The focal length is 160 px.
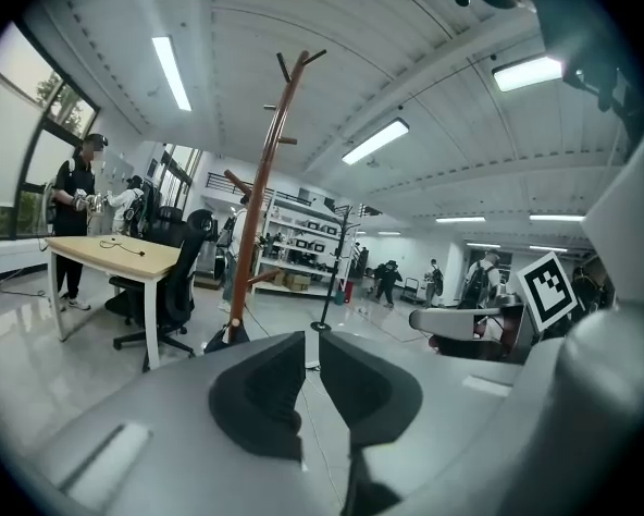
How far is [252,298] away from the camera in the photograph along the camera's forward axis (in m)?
2.575

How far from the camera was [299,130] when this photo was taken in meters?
2.209

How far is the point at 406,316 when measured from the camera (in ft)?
11.711

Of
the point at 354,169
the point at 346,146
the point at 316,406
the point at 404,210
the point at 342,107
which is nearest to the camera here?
the point at 316,406

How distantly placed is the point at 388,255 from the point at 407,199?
2.724m

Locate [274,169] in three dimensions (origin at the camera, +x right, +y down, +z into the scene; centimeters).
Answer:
(-105.8, -202.5, 335.8)

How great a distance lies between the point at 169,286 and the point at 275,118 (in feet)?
3.436

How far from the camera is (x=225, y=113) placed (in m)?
1.828

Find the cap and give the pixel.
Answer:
(224,338)

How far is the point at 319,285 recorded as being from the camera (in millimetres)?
3901

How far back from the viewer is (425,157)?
2.159 meters

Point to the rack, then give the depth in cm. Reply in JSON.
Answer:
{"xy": [257, 217], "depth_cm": 36.7}

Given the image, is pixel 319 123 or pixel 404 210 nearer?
pixel 319 123

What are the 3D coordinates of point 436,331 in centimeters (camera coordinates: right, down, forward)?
(13.2, 8.4, 16.1)

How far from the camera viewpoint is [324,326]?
7.225 ft

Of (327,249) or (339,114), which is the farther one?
(327,249)

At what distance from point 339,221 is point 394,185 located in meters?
1.515

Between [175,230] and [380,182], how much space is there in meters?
3.861

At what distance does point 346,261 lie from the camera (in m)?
3.794
